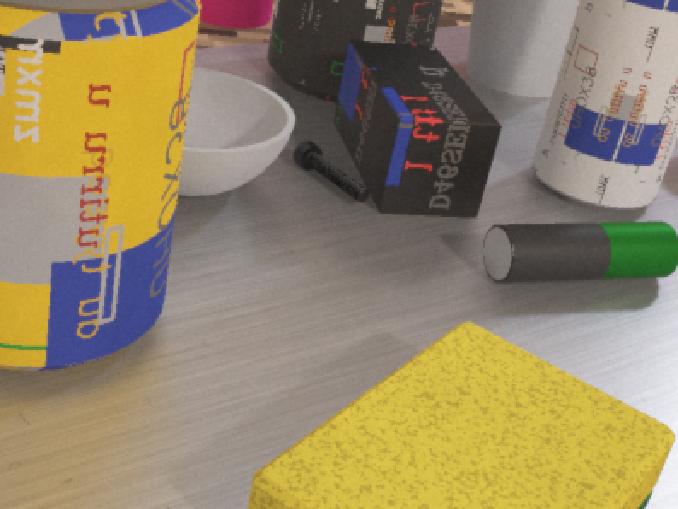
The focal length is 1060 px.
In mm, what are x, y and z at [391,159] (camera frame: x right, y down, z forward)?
(20, -36, 409)

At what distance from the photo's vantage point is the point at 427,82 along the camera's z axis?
438mm

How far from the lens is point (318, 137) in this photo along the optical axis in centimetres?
47.5

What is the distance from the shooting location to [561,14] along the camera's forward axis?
1.765 feet

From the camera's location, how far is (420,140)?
408mm

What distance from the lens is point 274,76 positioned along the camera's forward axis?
531mm

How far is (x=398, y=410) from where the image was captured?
0.899 feet

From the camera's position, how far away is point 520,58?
0.553m

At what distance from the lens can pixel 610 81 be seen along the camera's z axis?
42.9cm

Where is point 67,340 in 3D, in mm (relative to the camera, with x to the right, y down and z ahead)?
(-75, 24, 290)

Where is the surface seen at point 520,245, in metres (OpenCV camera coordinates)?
(0.063, -0.004, 0.380)

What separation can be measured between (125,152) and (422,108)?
0.559 feet

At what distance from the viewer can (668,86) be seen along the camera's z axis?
0.428 metres
